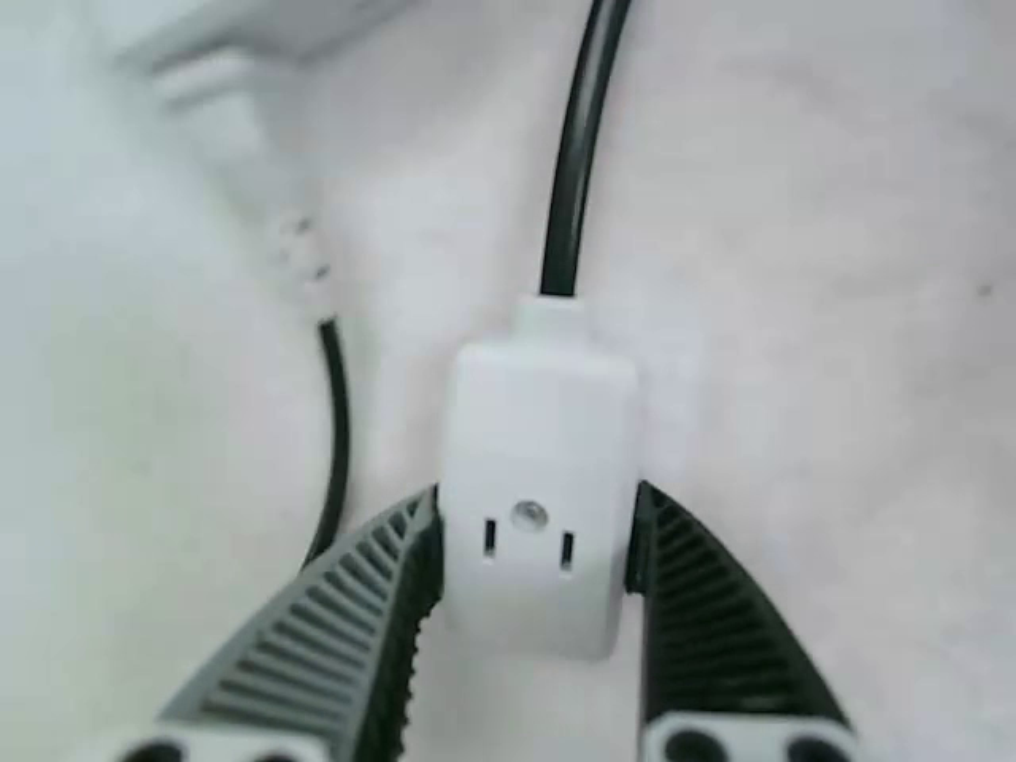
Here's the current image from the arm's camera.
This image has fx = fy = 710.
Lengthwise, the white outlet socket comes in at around 5.3 centimeters.
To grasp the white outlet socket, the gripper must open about 2.8 centimeters.
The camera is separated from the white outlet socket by 10.2 centimeters.
